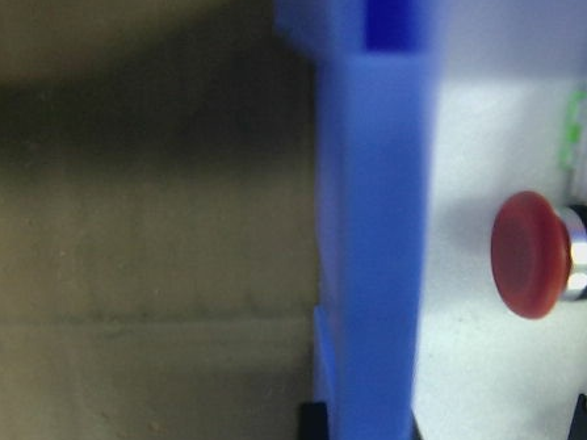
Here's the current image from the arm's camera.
The photo places the spot at pixel (543, 34) at a depth of 19.5 centimetres.
The photo places the spot at pixel (62, 19) at a depth of 20.5 centimetres.
The photo places the spot at pixel (518, 218) at a depth of 18.5 centimetres.
The photo places the spot at pixel (25, 8) at a depth of 20.3 centimetres.
The photo places the spot at pixel (524, 46) at a depth of 19.7 centimetres.
The photo places the spot at pixel (482, 237) at a depth of 21.8 centimetres.
The camera is separated from the spot at pixel (168, 160) by 22.1 centimetres.
